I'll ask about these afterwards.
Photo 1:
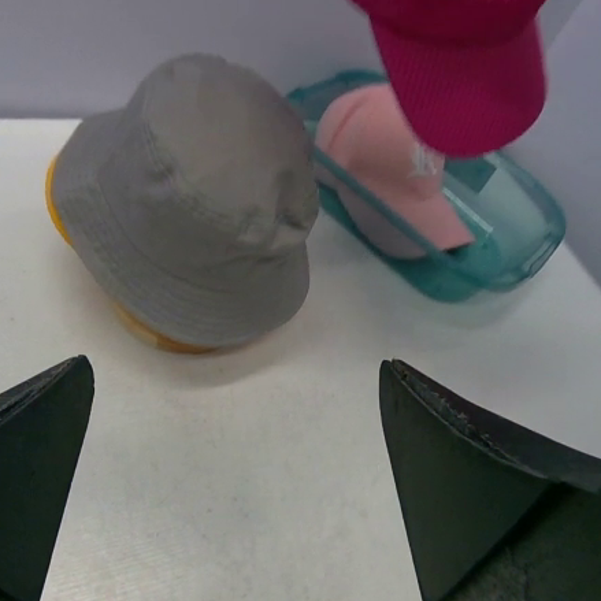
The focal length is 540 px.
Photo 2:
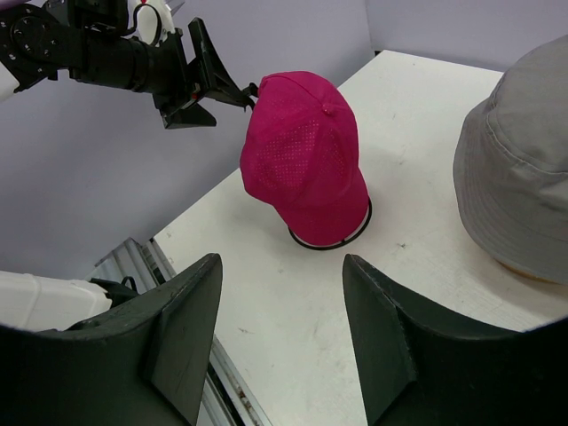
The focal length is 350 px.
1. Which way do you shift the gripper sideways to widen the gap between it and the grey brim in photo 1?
right
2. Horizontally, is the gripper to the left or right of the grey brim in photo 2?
left
